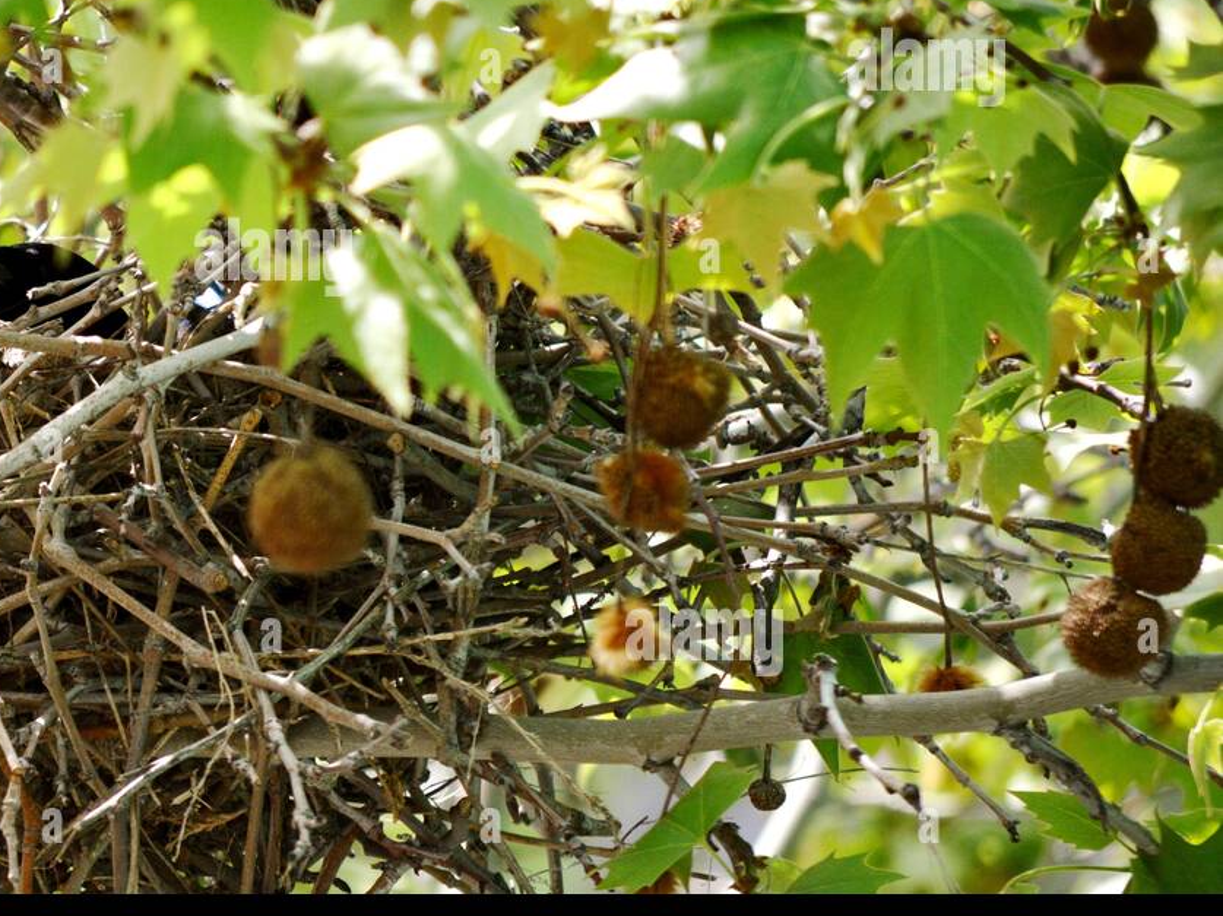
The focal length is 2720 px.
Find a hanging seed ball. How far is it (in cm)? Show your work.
Location: (310, 510)
Endpoints: (291, 573), (330, 447)
Apparent size = √((330 − 291)² + (573 − 447)²) = 132 px
True size ≈ 3.3 cm
Distance from the camera = focal length × true size ÷ apparent size = 2720 × 3.3 ÷ 132 = 68.0 cm
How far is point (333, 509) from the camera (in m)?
0.68
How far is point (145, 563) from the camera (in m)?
0.78
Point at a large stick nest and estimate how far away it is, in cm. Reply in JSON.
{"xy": [183, 627], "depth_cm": 79.3}
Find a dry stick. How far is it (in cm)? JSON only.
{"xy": [56, 436], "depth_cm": 73.8}
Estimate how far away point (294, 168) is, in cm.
55.0
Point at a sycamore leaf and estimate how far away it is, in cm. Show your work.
Location: (925, 306)
Endpoints: (813, 326), (1044, 285)
Apparent size = √((1044 − 813)² + (326 − 285)²) = 235 px
True size ≈ 5.5 cm
Distance from the camera = focal length × true size ÷ apparent size = 2720 × 5.5 ÷ 235 = 63.7 cm
